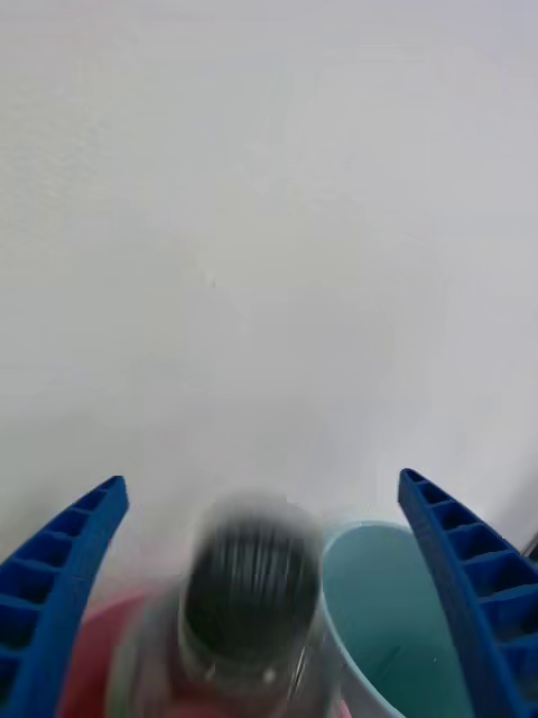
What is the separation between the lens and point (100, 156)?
0.485 ft

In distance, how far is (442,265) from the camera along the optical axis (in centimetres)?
30.0

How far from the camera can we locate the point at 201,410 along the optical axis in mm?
227

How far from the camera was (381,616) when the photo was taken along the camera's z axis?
1.263ft

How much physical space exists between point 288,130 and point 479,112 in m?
0.146

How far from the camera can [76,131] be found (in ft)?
0.463

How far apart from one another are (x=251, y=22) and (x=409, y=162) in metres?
0.117

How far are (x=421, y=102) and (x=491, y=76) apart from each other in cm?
6.5

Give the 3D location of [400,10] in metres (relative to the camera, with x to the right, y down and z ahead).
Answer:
(0.060, -0.158, 0.196)

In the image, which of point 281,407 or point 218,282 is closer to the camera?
point 218,282

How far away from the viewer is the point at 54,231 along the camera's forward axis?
149 millimetres

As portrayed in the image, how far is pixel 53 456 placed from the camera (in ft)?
0.618

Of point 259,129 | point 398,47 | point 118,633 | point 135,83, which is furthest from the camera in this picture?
point 118,633

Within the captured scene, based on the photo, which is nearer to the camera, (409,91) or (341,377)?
(409,91)

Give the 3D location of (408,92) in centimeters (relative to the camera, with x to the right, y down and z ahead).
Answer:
(7.1, -13.5, 21.9)

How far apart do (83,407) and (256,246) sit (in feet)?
0.340

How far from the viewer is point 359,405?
0.316m

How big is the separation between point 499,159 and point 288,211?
18.4 centimetres

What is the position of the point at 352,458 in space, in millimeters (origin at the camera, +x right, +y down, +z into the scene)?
(67, 77, 349)

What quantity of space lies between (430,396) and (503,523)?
1.776ft

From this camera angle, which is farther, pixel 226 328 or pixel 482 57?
pixel 482 57

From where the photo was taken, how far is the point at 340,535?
331 millimetres

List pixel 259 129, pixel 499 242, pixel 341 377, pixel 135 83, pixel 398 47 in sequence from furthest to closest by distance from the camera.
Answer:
pixel 499 242
pixel 341 377
pixel 398 47
pixel 259 129
pixel 135 83
